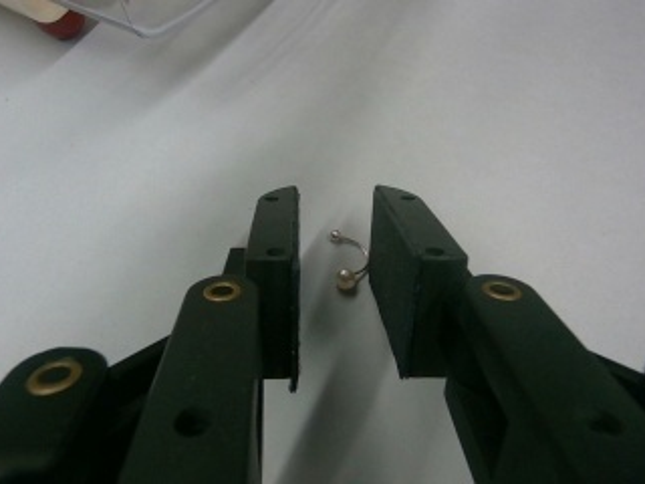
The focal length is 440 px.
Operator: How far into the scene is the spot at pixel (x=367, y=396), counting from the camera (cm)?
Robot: about 9.8 cm
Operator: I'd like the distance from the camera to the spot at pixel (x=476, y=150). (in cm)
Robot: about 12.9 cm
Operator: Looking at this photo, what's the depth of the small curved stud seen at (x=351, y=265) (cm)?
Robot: about 11.2 cm
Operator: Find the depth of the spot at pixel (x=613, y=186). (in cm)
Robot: about 12.4 cm
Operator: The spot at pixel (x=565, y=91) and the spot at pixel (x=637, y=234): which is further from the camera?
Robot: the spot at pixel (x=565, y=91)
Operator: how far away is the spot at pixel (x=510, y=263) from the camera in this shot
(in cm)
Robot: about 11.3 cm
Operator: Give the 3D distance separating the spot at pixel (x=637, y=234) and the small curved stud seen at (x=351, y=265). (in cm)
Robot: about 7.5 cm
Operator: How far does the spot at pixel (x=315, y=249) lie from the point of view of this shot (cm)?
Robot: about 11.4 cm
